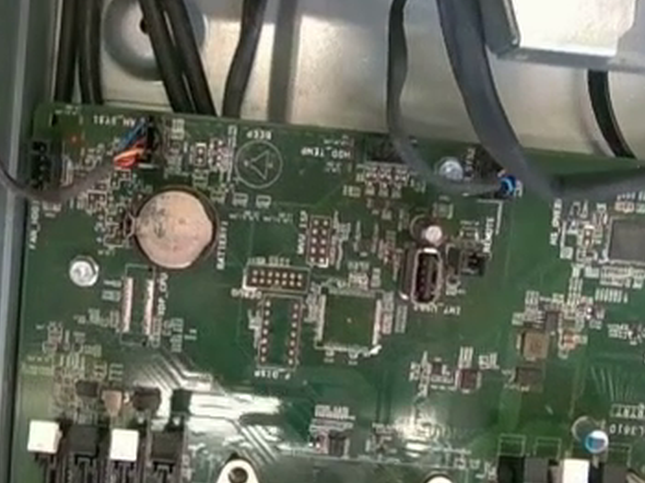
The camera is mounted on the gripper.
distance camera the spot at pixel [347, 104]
about 21.0 centimeters
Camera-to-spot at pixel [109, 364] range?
about 19.8 centimeters
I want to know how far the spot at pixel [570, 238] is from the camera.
about 20.4 centimeters
